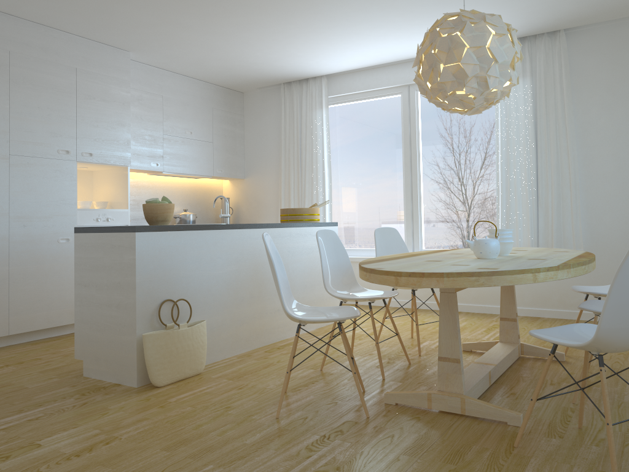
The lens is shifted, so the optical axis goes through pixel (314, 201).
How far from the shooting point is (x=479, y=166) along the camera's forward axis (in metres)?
5.65

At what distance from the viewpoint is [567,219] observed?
504 centimetres

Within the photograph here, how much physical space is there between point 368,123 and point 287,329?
2845mm

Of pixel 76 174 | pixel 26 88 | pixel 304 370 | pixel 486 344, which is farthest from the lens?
pixel 76 174

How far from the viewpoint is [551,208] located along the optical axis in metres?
5.10

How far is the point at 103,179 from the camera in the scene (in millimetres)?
5615

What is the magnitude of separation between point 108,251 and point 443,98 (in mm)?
2240

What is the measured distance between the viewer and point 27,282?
4.49 meters

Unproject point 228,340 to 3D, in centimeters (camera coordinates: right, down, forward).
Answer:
(-61, 99, 388)

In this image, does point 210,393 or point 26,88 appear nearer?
point 210,393

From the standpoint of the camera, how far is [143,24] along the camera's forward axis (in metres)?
4.74

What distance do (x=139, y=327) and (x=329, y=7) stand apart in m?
2.88

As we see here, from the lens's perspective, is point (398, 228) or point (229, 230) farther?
point (398, 228)

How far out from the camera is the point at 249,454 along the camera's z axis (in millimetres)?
2231

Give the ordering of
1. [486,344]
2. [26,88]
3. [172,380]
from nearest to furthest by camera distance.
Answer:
[172,380]
[486,344]
[26,88]

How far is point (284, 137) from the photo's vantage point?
6813mm

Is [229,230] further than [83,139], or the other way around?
[83,139]

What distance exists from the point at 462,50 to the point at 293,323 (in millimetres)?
2604

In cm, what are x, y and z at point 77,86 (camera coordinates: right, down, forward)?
(-216, -105, 495)

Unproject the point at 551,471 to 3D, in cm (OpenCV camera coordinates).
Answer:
(88, 100, 203)

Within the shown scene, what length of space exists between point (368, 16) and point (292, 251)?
2106mm

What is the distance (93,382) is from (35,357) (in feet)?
3.15

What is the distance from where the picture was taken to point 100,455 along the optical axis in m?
2.25
